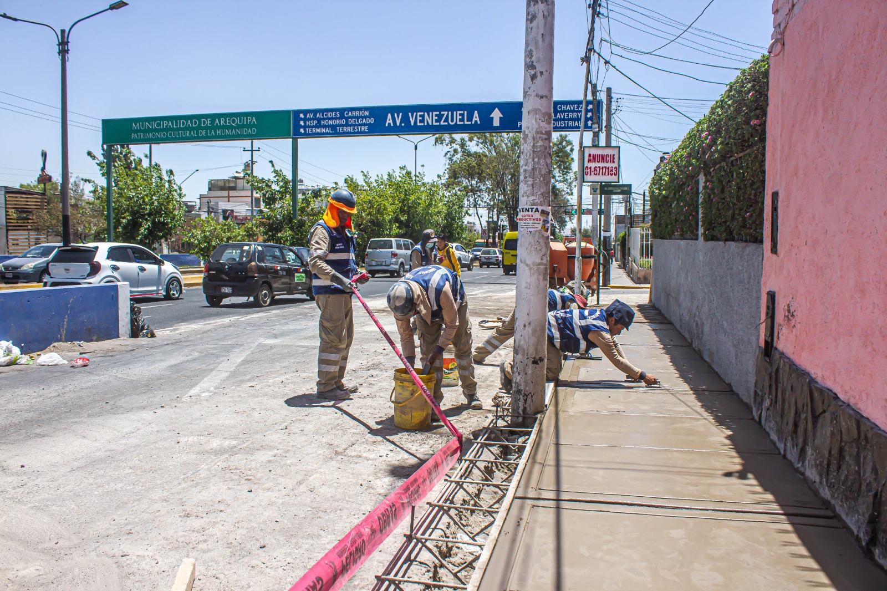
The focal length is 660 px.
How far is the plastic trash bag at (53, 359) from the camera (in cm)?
789.8
